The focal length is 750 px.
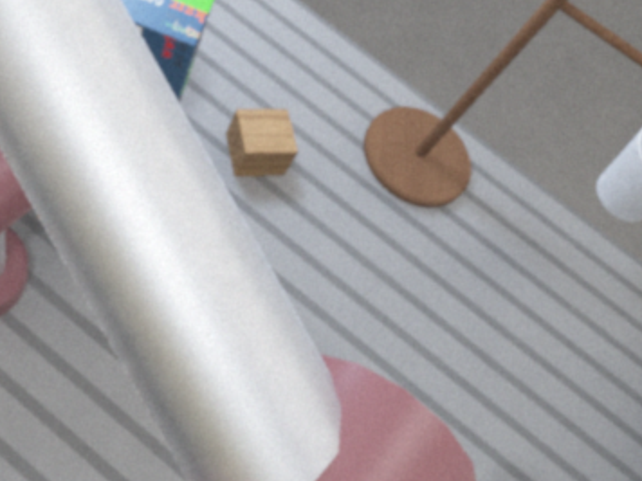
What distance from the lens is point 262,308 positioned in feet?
0.72

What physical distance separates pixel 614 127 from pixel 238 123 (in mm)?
1741

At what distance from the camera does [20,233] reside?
2.302 ft

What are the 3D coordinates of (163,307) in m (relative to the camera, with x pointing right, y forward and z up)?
(-0.044, 0.207, -0.019)

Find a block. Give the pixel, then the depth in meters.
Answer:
[260, 141], 0.788 meters

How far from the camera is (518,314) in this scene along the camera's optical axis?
873 mm

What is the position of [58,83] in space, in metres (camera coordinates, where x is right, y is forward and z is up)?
(-0.073, 0.200, 0.044)

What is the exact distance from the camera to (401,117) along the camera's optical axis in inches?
36.32

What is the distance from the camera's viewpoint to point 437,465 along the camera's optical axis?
231 mm

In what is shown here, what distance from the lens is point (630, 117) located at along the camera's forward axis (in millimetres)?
2295

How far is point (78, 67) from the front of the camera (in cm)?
20.1

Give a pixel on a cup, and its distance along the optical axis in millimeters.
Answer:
(641, 188), 792 millimeters

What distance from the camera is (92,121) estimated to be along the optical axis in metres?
0.20
